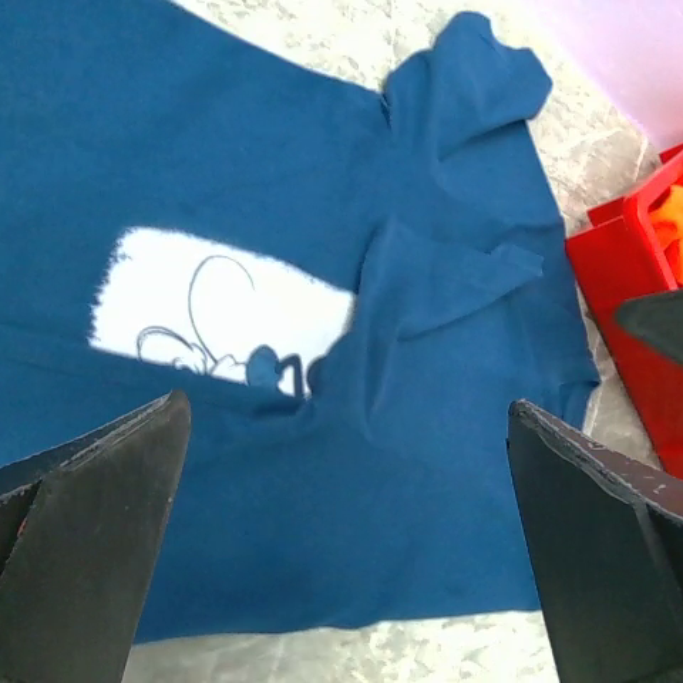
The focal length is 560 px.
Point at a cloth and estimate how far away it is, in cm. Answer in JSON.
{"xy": [147, 191], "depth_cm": 26.5}
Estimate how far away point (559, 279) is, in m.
0.446
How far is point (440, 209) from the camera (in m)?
0.379
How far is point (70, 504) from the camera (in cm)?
9.1
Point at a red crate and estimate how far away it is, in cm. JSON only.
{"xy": [618, 259], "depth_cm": 42.4}
